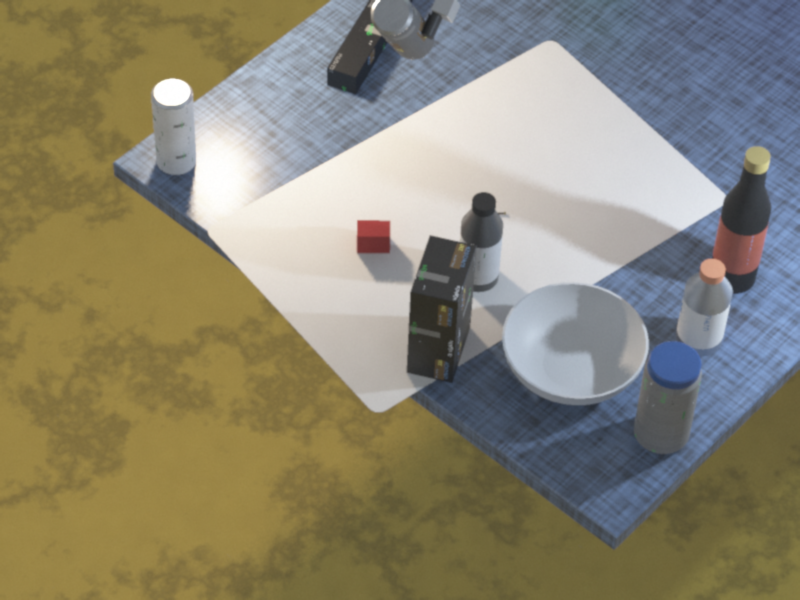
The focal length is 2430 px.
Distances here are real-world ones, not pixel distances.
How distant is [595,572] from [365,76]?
1000 mm

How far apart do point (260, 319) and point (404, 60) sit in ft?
3.110

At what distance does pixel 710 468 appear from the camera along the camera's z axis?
4011 mm

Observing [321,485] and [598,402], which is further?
[321,485]

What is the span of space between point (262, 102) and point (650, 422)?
2.447 feet

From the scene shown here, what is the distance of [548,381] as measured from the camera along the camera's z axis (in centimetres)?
299.9

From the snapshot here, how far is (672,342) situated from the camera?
286.2 cm

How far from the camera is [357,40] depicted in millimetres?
3312

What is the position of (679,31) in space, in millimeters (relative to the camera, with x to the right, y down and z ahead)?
(390, -375, 3389)

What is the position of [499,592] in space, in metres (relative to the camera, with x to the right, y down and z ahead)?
(0.158, 0.464, 3.852)

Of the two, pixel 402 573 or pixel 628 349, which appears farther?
pixel 402 573

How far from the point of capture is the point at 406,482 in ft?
13.051

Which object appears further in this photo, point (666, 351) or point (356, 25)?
point (356, 25)

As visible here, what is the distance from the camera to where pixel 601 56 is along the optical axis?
11.006ft

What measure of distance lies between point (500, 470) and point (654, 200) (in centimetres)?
92.0

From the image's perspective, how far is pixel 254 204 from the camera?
10.401 feet

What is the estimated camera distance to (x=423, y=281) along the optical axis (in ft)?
9.479
